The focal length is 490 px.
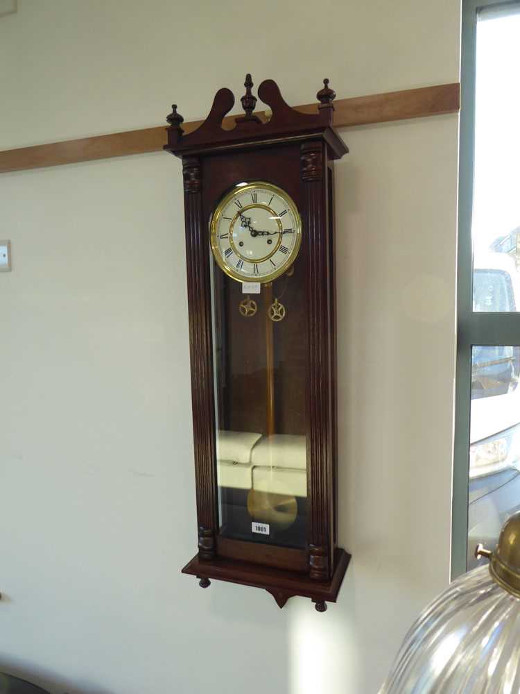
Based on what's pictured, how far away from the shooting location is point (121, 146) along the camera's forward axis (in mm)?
1274

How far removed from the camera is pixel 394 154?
108 centimetres

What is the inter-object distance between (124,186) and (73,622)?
1293mm

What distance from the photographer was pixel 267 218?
104cm

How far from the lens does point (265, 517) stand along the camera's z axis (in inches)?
44.0

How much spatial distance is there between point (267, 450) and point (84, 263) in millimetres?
736

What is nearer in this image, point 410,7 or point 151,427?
point 410,7

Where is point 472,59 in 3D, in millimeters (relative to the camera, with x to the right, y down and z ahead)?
(481, -651, 1106)

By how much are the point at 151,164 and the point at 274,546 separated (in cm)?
99

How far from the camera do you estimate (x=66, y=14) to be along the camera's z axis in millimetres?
1319

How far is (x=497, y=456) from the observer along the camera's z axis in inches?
47.2

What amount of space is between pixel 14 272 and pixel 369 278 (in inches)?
40.7

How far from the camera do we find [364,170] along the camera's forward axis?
43.3 inches

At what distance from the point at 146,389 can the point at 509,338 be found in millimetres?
915

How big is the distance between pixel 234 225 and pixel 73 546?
1.07m

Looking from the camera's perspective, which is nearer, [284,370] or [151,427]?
[284,370]

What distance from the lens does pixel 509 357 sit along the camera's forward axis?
3.79ft

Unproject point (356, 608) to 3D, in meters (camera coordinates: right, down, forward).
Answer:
(0.23, 0.63, 1.19)

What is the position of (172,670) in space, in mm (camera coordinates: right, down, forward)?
(-248, 913, 1382)

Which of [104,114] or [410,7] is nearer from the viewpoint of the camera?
[410,7]

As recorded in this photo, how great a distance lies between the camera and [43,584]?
152 cm
